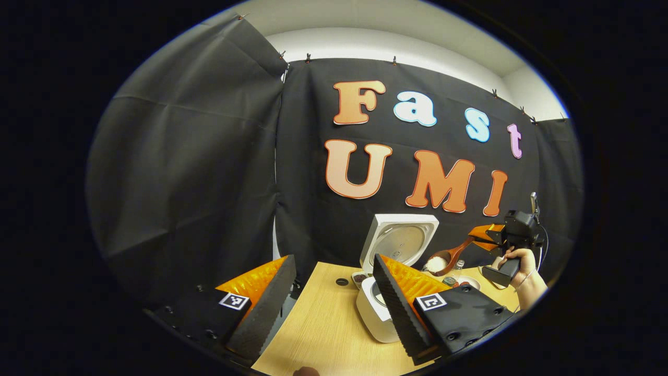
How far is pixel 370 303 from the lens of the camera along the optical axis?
14.57 inches

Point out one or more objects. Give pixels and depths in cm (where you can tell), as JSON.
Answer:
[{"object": "white rice cooker", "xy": [371, 316]}, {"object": "wooden spoon", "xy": [443, 260], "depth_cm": 32.8}, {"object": "wooden table", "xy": [323, 334]}]

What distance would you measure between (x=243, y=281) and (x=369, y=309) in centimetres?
45.4

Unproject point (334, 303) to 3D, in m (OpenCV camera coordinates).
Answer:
(0.002, 0.497, 0.513)

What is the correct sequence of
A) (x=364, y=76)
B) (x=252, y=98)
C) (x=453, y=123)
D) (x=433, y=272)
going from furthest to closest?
1. (x=364, y=76)
2. (x=453, y=123)
3. (x=252, y=98)
4. (x=433, y=272)

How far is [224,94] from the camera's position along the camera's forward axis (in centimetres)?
43.7

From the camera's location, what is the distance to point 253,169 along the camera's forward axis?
725 mm

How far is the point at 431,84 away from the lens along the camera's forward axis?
2.174ft

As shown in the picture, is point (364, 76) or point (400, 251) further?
point (364, 76)

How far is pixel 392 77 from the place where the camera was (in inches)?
28.02

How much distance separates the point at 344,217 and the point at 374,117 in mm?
627

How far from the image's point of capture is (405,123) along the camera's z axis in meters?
0.74

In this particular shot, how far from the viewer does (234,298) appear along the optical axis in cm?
6.3

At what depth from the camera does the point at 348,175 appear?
842 mm

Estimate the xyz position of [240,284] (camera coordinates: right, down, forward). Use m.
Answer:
(-0.067, 0.075, 0.087)

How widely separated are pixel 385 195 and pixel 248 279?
781 mm

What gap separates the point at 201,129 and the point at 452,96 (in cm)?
123.7

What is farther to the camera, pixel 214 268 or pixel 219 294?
pixel 214 268
